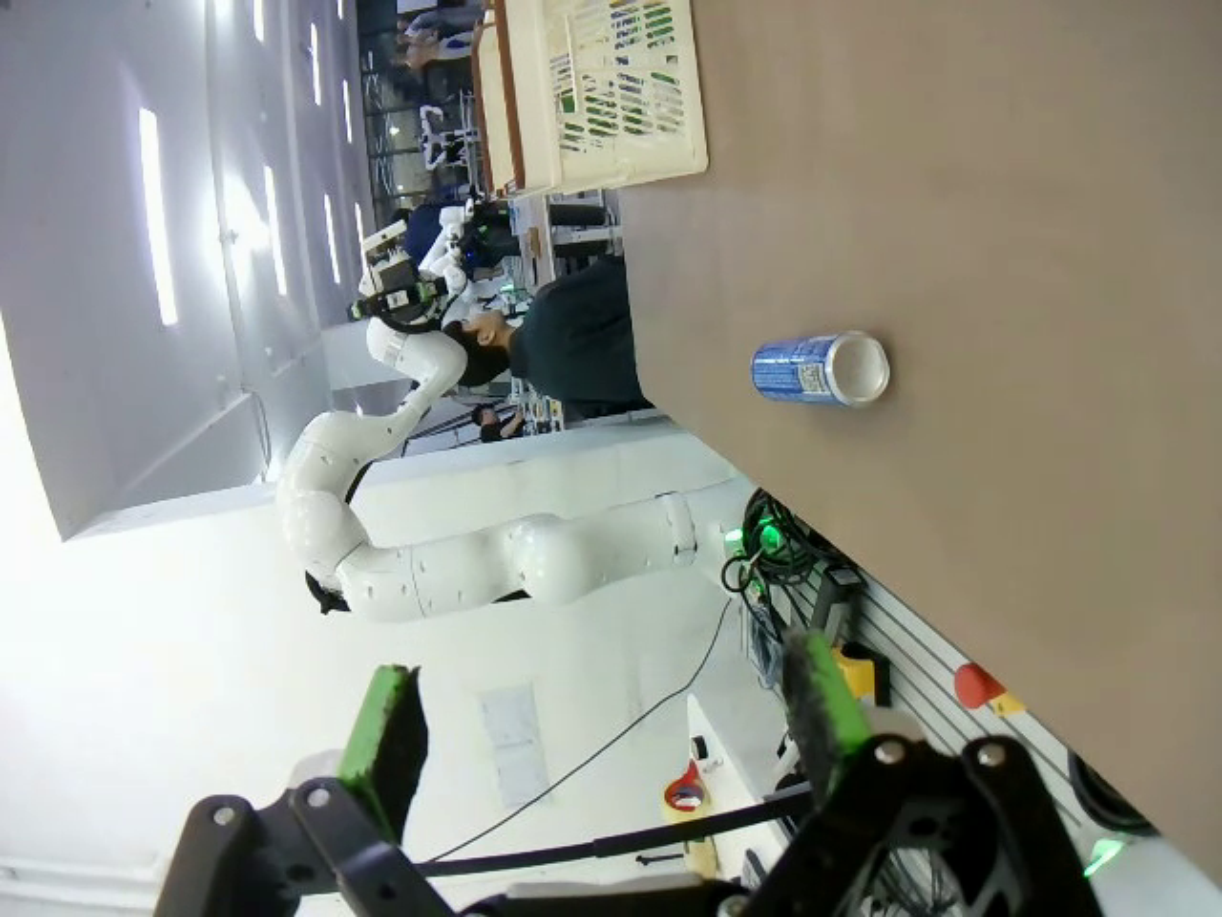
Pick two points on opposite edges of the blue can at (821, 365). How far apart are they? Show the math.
True size: about 4.7 cm
Endpoints: (821, 337), (821, 404)
Apparent size = 404 - 337 = 67 px
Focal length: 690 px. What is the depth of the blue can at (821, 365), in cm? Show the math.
Distance from the camera = focal length * true size / apparent size = 690 * 4.7 / 67 = 48.4 cm
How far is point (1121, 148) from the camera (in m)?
0.223
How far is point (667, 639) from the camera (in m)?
2.264
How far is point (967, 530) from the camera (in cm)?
39.9
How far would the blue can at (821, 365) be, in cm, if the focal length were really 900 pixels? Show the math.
Distance from the camera = focal length * true size / apparent size = 900 * 4.7 / 67 = 63.1 cm
